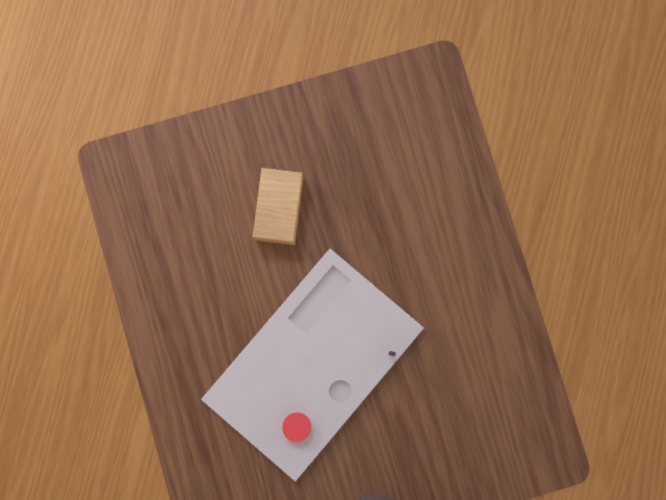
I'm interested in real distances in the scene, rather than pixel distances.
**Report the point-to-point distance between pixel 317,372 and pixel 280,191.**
18 cm

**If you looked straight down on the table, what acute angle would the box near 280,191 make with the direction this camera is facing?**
8 degrees

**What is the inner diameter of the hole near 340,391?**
2 cm

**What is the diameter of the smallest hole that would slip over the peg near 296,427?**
3 cm

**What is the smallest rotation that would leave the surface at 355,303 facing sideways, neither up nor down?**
90 degrees

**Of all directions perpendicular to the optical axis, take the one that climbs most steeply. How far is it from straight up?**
84 degrees

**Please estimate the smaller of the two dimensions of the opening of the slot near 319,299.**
2 cm

